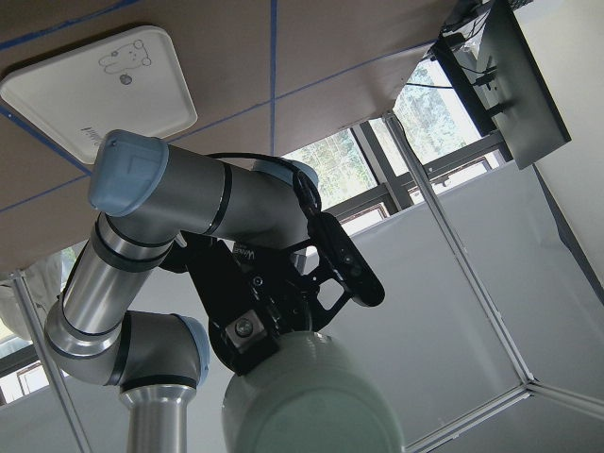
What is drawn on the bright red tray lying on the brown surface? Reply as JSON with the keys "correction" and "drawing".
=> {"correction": "the tray is white, not red", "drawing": "a cartoon animal like a bear"}
Determine whether pixel (334, 433) is positioned at a distance of less than 200 mm from the camera.
=> no
How far is the cup @ (311, 397) from where the picture was taken in mm?
=> 246 mm
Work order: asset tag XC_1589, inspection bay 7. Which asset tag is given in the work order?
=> XC_1589
If you measured from the camera, would pixel (294, 347) or pixel (281, 127) be closer?
=> pixel (294, 347)
Which has more distance from the camera: pixel (129, 268) or pixel (17, 102)?
=> pixel (17, 102)
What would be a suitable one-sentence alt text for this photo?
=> A jointed grey robot arm and a pale green rounded object are seen in a tilted view of a room with windows.
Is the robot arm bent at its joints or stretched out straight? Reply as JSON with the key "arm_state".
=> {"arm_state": "bent"}
